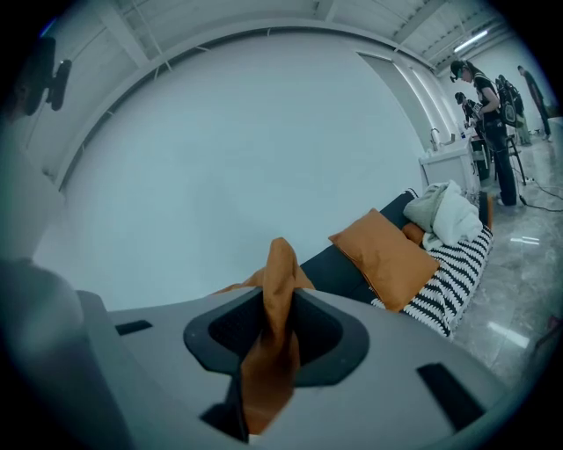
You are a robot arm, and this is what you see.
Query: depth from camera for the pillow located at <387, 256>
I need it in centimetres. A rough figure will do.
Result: The camera is 51 centimetres from the pillow located at <387, 256>.
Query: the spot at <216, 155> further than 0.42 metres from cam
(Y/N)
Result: Y
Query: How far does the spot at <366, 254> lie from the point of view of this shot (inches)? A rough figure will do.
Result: It's about 22 inches away.
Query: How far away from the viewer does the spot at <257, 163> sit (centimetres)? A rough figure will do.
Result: The camera is 72 centimetres from the spot at <257, 163>.
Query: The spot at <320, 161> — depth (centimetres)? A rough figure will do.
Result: Roughly 76 centimetres from the viewpoint.
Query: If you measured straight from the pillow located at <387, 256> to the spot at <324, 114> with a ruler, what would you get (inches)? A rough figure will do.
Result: My estimate is 37 inches.
